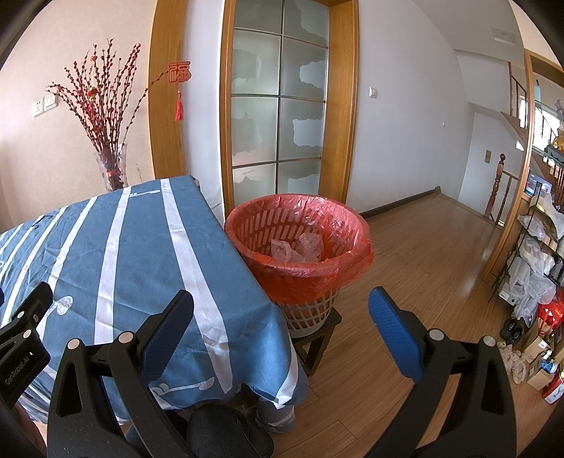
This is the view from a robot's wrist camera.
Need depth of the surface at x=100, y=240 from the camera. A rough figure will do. 0.3 m
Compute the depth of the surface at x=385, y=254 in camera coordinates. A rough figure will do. 1.6 m
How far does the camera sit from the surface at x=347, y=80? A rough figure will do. 1.3 m
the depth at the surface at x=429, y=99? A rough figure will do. 1.9 m
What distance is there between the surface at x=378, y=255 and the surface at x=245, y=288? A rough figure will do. 1.5 m
